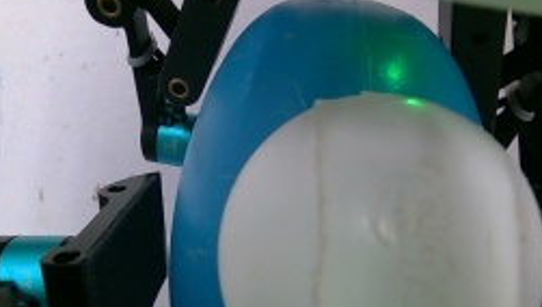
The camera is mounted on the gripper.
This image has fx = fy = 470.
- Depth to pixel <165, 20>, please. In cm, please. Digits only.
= 13.6
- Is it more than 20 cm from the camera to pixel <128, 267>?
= No
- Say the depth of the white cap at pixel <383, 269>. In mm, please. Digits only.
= 51
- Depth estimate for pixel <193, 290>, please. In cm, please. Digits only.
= 7.8
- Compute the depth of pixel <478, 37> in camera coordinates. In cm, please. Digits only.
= 9.8
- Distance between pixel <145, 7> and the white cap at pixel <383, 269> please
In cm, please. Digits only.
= 10.7
